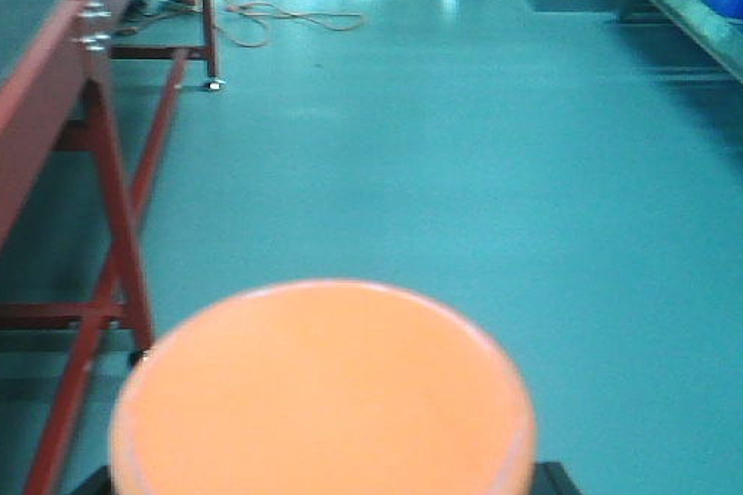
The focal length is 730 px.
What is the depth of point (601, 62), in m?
2.69
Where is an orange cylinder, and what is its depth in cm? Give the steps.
Location: (321, 442)
Edge pixels: (114, 485), (527, 485)
Apparent size = 527 - 114 = 413 px
True size: about 4.8 cm
Distance from the camera = focal length * true size / apparent size = 730 * 4.8 / 413 = 8.5 cm
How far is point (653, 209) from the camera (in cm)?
202.5
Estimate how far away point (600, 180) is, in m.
2.13
